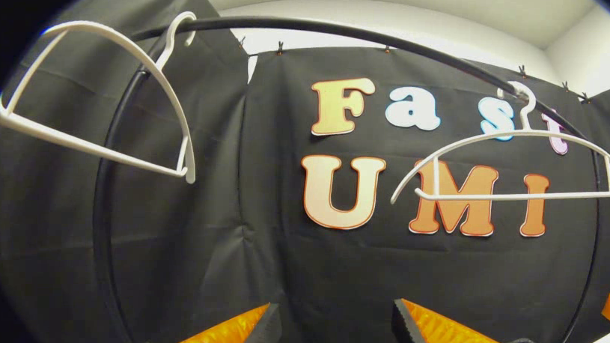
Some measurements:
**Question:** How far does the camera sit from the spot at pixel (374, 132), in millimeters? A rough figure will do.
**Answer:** 913 mm

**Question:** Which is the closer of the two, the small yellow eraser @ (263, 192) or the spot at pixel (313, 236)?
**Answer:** small yellow eraser not visible

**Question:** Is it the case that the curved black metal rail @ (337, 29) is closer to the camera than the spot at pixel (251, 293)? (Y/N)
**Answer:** Y

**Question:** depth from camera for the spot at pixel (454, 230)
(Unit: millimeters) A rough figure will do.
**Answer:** 724 mm

